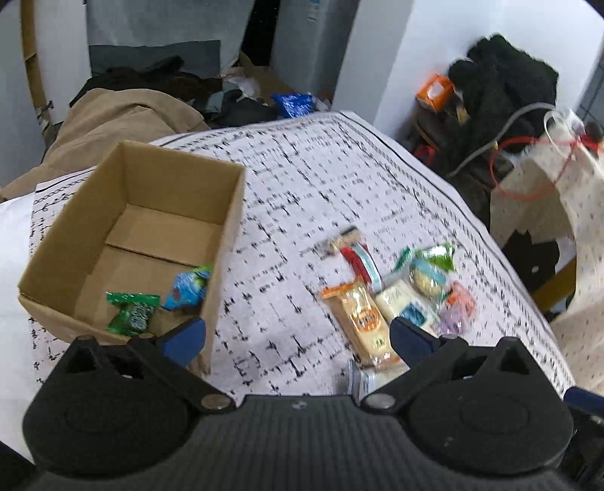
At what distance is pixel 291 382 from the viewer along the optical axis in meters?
0.246

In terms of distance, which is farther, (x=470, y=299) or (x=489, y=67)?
(x=489, y=67)

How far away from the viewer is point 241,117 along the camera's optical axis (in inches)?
49.24

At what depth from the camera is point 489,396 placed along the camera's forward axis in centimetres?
5.1

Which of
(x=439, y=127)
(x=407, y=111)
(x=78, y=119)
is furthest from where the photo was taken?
(x=407, y=111)

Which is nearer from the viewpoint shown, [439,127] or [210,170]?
[210,170]

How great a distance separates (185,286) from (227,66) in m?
1.909

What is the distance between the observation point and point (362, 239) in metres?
0.358

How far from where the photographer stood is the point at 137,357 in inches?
2.93

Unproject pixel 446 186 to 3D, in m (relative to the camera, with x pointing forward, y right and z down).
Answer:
(0.457, 0.273, -0.120)

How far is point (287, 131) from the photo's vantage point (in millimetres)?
476

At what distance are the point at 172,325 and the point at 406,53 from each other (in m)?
0.939

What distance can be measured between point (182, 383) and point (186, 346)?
0.143 ft

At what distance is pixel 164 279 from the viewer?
27.1 centimetres

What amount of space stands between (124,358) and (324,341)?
22.4 cm

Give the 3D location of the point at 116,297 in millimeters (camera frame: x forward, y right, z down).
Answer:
(214, -166, 41)

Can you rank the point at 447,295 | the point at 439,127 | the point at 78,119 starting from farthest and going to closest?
the point at 439,127
the point at 78,119
the point at 447,295

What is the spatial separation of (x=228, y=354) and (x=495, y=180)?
0.838m

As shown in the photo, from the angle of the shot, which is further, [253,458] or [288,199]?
[288,199]

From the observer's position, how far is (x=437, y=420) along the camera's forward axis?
4.8cm

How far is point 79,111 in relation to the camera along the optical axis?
0.611m

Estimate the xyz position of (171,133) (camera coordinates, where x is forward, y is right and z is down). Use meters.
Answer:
(0.611, -0.320, -0.296)

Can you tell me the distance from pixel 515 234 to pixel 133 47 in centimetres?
210.7
